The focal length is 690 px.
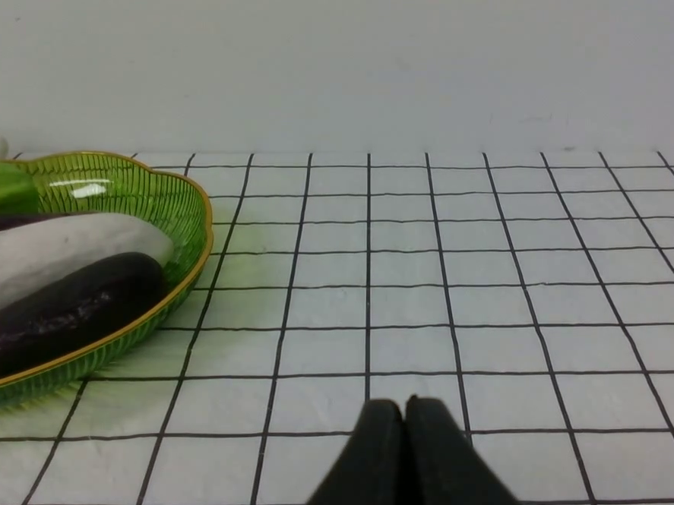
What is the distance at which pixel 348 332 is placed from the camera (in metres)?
0.37

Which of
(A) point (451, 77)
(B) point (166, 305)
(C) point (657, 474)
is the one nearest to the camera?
(C) point (657, 474)

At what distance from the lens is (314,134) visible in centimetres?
55.4

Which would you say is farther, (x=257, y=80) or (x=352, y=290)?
(x=257, y=80)

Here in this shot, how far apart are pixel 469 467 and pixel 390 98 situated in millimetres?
469

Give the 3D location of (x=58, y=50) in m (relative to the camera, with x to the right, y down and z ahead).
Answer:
(-0.204, -0.149, 0.529)

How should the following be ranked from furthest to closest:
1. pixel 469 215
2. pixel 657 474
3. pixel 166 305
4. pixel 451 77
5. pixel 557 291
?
pixel 451 77, pixel 469 215, pixel 557 291, pixel 166 305, pixel 657 474

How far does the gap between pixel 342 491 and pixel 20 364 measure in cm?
27.6

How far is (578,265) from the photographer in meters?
0.42

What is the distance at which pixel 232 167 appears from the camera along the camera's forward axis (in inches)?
21.86

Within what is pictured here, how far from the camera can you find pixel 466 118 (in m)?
0.54

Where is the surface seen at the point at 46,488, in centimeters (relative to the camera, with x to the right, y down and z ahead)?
(-12.0, 9.8, 29.3)

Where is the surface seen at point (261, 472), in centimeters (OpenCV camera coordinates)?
(-3.2, 9.4, 29.5)

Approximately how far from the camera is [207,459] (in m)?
0.30

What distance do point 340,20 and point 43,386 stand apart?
32.0cm

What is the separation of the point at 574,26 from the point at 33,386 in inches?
16.43

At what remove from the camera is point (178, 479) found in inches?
11.56

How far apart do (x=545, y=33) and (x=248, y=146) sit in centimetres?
24.3

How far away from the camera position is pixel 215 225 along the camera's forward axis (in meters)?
0.48

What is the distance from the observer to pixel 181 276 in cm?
39.6

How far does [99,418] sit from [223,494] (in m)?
0.08

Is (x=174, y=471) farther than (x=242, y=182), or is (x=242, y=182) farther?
(x=242, y=182)
